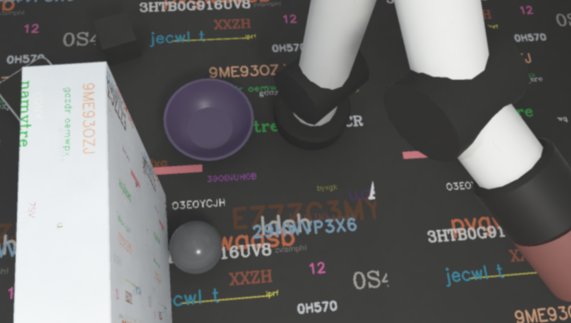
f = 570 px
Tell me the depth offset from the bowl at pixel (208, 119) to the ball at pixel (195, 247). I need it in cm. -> Approx. -10.4 centimeters
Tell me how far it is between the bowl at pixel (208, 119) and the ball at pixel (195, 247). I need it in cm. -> Approx. 17.4 centimeters
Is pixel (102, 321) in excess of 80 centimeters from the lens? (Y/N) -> N
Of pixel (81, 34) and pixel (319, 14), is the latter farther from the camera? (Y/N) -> N
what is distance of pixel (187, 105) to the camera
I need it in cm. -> Approx. 69.1 centimeters
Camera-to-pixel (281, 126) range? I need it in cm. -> Approx. 67.4 centimeters
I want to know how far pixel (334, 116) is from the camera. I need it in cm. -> Approx. 67.5 centimeters
